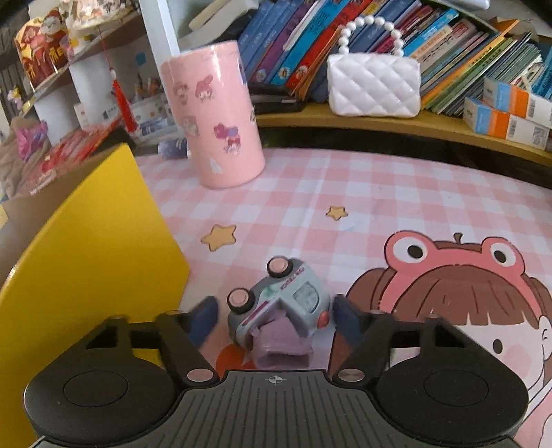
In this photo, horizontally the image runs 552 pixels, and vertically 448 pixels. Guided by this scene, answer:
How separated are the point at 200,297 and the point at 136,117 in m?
0.564

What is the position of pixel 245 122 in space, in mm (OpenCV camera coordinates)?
(-34, -123, 254)

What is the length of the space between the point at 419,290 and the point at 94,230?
0.202 meters

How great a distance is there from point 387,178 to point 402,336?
0.219m

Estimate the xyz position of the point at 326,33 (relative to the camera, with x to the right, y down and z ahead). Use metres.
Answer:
(0.070, -0.290, 0.276)

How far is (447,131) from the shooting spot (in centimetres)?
25.6

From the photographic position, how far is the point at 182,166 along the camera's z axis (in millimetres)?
357

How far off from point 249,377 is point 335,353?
9.5cm

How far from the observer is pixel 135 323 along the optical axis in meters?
0.083

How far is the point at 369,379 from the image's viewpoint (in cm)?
5.8

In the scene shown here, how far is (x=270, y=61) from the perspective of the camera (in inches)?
13.18

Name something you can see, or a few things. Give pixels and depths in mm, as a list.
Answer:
- pink canister (214, 117): 232 mm
- white quilted purse (373, 86): 262 mm
- open yellow cardboard box (86, 258): 98 mm
- small grey-blue toy car (293, 300): 130 mm
- pink checked mat (345, 193): 249 mm

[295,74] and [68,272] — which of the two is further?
[295,74]

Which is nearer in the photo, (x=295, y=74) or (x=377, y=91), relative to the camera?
(x=377, y=91)

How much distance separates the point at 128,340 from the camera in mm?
73

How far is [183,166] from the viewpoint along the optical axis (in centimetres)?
35.8

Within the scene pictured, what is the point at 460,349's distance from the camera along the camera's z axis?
0.061 meters

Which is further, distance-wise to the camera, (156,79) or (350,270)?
(156,79)
